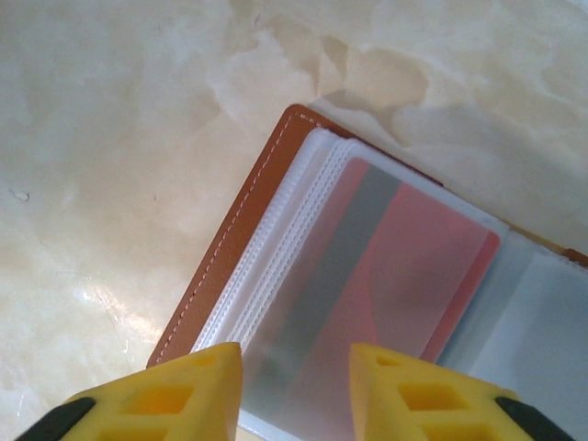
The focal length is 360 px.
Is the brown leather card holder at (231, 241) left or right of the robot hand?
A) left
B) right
A) left
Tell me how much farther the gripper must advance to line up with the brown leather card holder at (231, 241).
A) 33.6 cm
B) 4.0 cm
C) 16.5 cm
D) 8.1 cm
B) 4.0 cm
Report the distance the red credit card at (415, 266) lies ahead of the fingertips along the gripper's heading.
2.2 cm.
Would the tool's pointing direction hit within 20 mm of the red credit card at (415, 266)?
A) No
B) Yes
A) No
